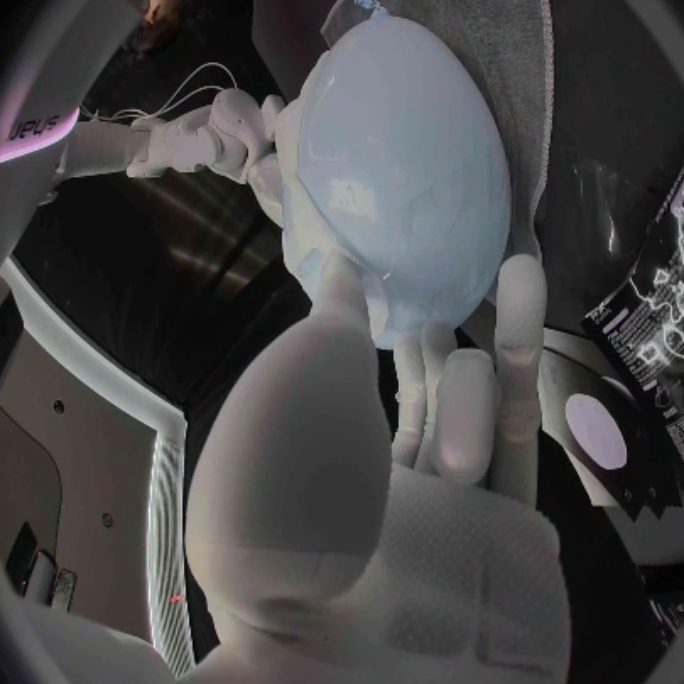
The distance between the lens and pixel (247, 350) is 49.8 inches.
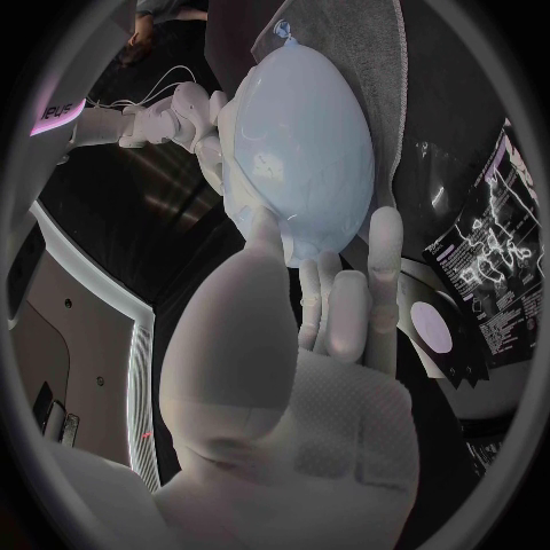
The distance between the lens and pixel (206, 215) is 43.4 inches.
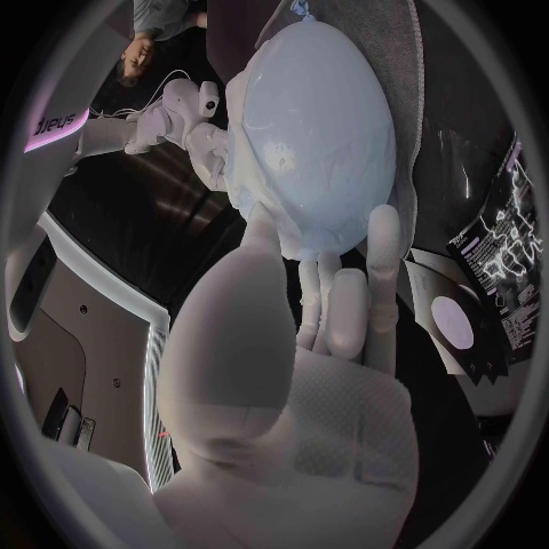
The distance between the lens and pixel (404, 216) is 6.4 inches.
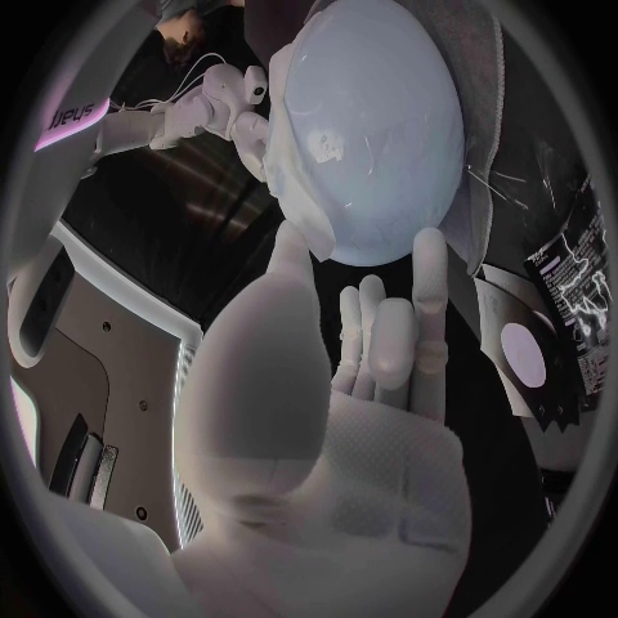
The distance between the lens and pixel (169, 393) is 40.6 inches.
